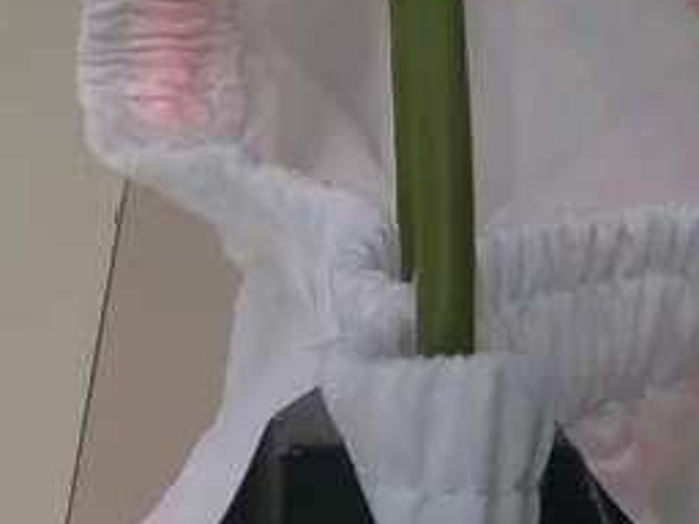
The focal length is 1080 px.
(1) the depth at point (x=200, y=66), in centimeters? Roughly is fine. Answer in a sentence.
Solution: Relative to the camera, point (x=200, y=66) sits at a depth of 12 centimeters.
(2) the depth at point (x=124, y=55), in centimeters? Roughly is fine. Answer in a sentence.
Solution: Relative to the camera, point (x=124, y=55) sits at a depth of 12 centimeters.
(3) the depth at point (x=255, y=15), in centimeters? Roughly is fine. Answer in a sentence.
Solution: Relative to the camera, point (x=255, y=15) sits at a depth of 13 centimeters.
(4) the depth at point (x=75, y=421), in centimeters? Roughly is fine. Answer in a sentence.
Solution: Relative to the camera, point (x=75, y=421) sits at a depth of 32 centimeters.
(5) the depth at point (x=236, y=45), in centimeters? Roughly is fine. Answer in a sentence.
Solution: Relative to the camera, point (x=236, y=45) sits at a depth of 13 centimeters.
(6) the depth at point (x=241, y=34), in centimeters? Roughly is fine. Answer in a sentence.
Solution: Relative to the camera, point (x=241, y=34) sits at a depth of 13 centimeters.
